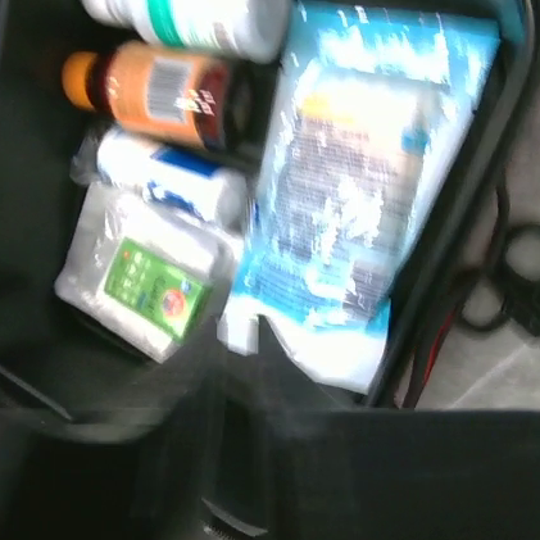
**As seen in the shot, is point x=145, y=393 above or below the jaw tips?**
below

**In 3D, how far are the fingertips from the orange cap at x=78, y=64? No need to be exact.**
18 cm

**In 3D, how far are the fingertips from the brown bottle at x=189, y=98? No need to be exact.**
12 cm

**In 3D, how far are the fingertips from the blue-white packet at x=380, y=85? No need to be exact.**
14 cm

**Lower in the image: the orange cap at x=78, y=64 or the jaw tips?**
the jaw tips

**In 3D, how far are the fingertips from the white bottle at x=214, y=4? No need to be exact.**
15 cm

